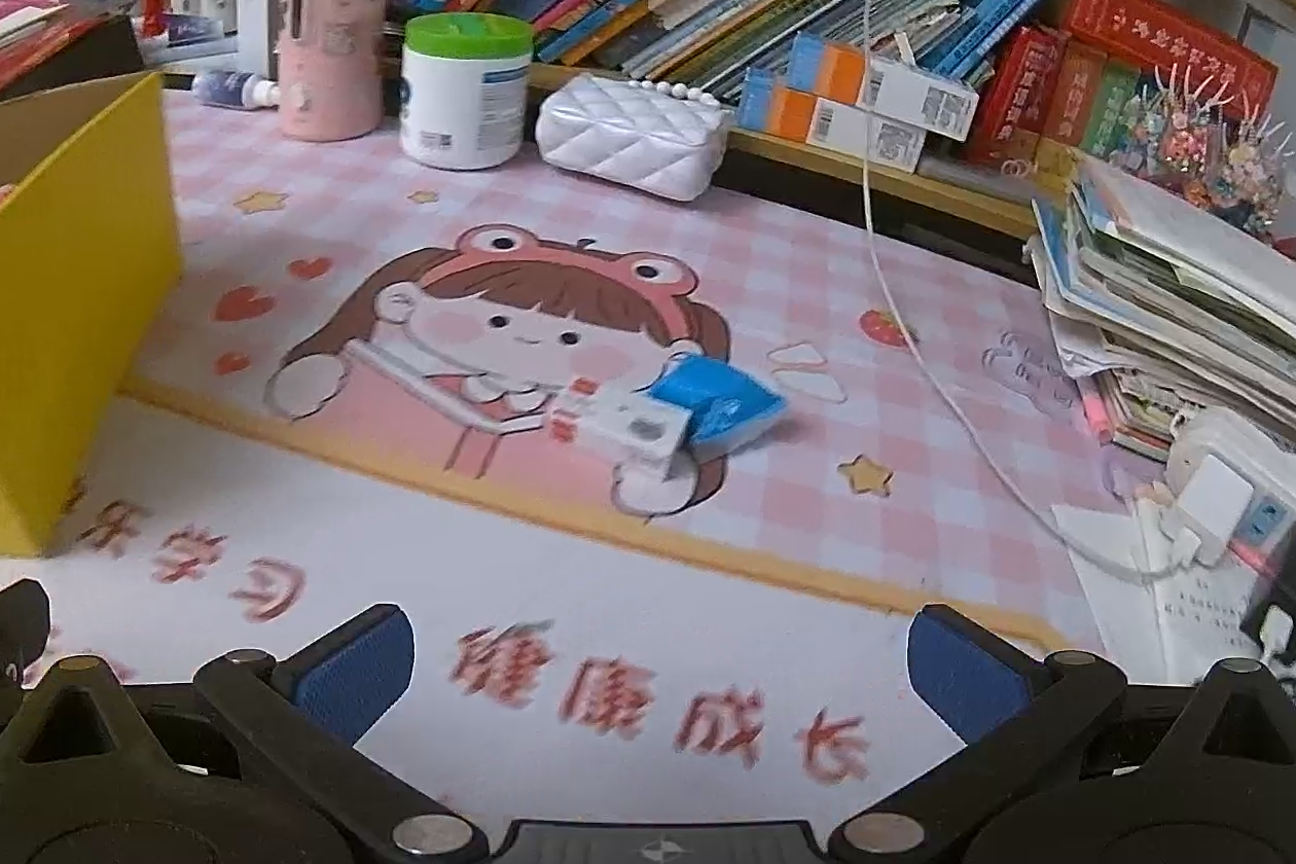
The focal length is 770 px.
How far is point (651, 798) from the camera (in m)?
0.208
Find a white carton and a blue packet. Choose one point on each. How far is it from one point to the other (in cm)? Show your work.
White carton: pixel (627, 428), depth ≈ 30.8 cm
Blue packet: pixel (720, 403), depth ≈ 31.9 cm
Gap across the image ≈ 3.9 cm
Depth gap = 31.9 - 30.8 = 1.1 cm
Total distance = √(gap across the image² + depth gap²) = √(3.9² + 1.1²) = 4.1 cm
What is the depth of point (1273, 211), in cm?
48.5
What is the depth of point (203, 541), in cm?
24.3
